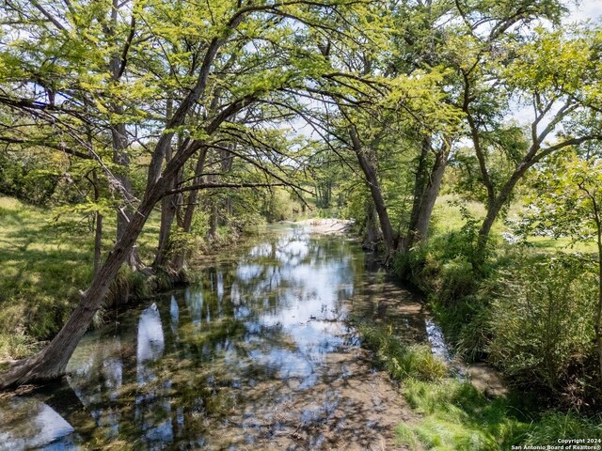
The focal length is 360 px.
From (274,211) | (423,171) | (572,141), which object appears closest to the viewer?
(572,141)

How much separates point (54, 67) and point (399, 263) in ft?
43.9

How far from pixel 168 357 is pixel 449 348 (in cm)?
606

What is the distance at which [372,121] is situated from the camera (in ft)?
28.8

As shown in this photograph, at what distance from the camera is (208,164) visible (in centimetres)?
1291

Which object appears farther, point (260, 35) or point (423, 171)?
point (423, 171)

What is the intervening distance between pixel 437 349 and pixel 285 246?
1777cm

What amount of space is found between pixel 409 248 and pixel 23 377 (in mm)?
13258

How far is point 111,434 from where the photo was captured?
516 cm

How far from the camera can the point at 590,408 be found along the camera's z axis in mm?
4715

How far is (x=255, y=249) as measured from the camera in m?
23.7

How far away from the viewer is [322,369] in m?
7.10

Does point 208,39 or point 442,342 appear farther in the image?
point 442,342

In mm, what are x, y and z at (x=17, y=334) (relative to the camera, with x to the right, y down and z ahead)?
(-5694, 2200, 7262)

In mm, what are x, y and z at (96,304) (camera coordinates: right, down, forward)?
(-3562, 1384, 6297)

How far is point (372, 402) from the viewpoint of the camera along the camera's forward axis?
19.3 ft

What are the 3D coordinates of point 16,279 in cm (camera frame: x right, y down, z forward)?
(-682, 130, 866)

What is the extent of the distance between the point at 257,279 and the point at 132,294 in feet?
17.5

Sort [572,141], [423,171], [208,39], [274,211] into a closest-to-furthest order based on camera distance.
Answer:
[208,39]
[572,141]
[423,171]
[274,211]

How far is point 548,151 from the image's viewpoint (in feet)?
27.6

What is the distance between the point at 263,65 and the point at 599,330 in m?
7.01

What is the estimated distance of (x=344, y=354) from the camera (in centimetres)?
775

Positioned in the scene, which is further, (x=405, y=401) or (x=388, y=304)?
(x=388, y=304)
